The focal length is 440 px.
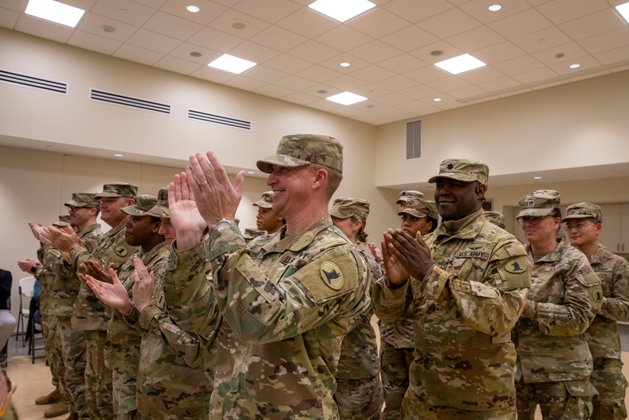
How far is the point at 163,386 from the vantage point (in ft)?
6.68

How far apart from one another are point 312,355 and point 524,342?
1.93 meters

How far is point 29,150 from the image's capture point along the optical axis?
23.0ft

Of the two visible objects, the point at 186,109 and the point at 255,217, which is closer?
the point at 186,109

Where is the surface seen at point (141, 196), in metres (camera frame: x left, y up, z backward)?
(1.14, 0.09, -2.96)

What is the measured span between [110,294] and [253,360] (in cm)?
123

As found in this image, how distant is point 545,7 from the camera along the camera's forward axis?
5.16 meters

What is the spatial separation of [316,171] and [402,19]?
4.74 m

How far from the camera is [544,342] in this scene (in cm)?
266

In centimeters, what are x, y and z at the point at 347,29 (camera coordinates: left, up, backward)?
(-44, 239, -589)

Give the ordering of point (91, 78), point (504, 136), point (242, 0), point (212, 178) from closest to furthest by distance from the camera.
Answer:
point (212, 178) → point (242, 0) → point (91, 78) → point (504, 136)

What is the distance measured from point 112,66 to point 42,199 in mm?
2390

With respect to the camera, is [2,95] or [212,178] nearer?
[212,178]

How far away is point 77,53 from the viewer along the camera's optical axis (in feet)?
21.9

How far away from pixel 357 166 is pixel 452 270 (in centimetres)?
823

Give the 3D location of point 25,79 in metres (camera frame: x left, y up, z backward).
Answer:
(3.97, 1.79, -6.20)

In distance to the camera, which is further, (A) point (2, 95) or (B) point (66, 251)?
(A) point (2, 95)

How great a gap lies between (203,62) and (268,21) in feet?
5.92

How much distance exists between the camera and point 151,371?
206cm

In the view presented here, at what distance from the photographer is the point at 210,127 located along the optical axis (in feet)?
26.1

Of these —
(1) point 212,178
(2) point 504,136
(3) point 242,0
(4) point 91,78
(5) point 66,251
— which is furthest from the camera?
(2) point 504,136

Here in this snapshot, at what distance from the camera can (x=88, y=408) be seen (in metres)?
3.10

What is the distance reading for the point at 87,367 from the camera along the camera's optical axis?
3245 millimetres
